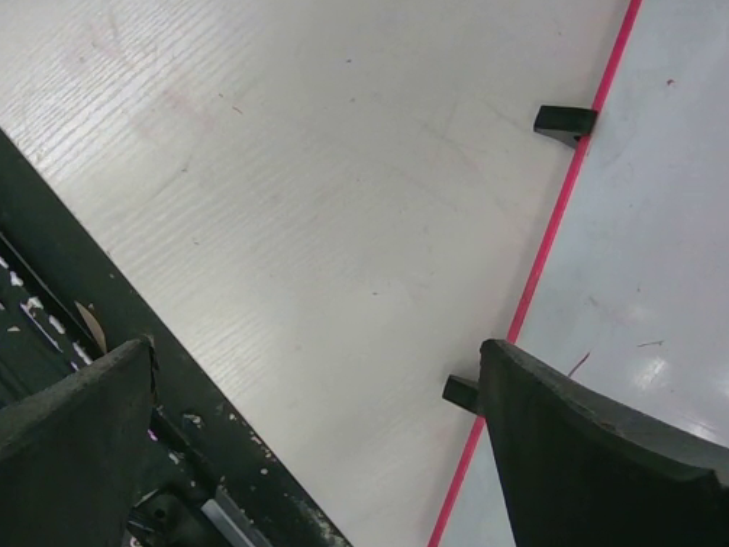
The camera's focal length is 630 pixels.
Q1. Check the photo: how much farther is the spot at (384,357) than the spot at (5,465)?
A1. 0.290 metres

Q2. camera to the spot at (136,26) distance pls
A2. 0.327 metres

Q3. which is nearer, the spot at (422,379) or the spot at (583,398)
A3. The spot at (583,398)

